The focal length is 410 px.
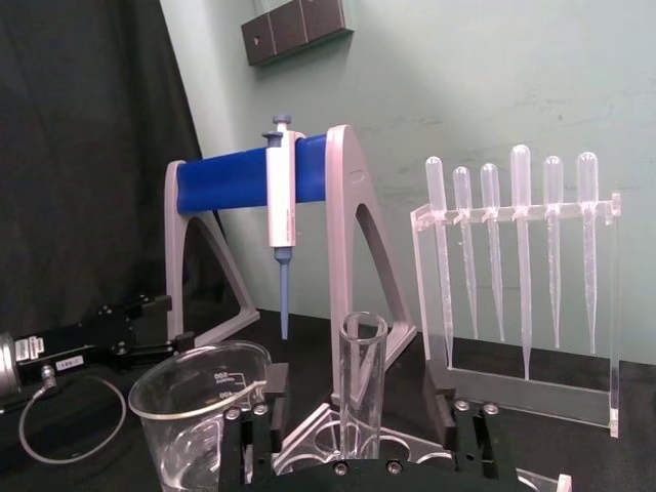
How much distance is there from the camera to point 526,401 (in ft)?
1.21

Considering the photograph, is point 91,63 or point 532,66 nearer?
point 532,66

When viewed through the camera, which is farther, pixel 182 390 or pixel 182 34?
pixel 182 34

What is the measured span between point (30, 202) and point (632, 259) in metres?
1.02

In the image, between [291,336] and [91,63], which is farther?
[91,63]

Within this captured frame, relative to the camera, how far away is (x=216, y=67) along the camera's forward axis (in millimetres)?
1016

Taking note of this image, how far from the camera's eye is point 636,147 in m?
0.59

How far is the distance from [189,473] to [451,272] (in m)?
0.67

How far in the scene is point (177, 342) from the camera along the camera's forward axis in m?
0.41

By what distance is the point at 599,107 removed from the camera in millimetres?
598

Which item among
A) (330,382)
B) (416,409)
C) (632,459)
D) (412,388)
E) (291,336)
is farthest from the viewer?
(291,336)

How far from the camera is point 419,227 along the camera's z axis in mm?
358

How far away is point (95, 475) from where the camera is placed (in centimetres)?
36.8

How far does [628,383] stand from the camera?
376 millimetres

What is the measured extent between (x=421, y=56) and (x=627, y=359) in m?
0.63

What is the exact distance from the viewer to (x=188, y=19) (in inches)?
39.89

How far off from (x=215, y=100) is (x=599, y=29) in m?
0.83

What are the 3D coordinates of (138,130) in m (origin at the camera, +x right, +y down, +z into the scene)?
(-0.396, -0.245, 0.844)

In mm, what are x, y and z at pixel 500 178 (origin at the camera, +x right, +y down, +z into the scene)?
(306, -120, 708)

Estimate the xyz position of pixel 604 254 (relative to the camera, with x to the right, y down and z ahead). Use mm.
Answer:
(451, 13, 651)

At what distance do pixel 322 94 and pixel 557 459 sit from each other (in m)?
0.77

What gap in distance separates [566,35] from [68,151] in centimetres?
86.9

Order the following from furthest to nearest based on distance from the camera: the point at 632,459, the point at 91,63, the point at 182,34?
the point at 182,34 > the point at 91,63 > the point at 632,459
